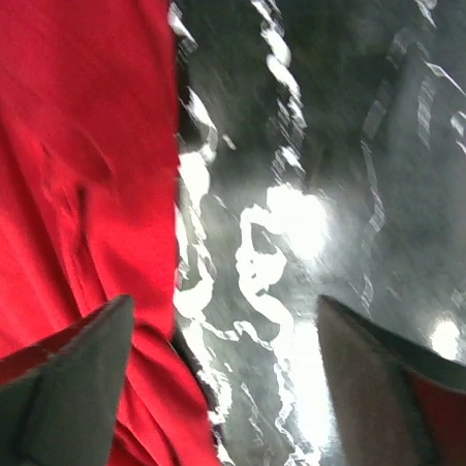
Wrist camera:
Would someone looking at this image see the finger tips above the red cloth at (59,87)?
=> no
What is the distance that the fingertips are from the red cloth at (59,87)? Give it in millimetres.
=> 113 millimetres
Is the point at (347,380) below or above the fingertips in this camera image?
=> below
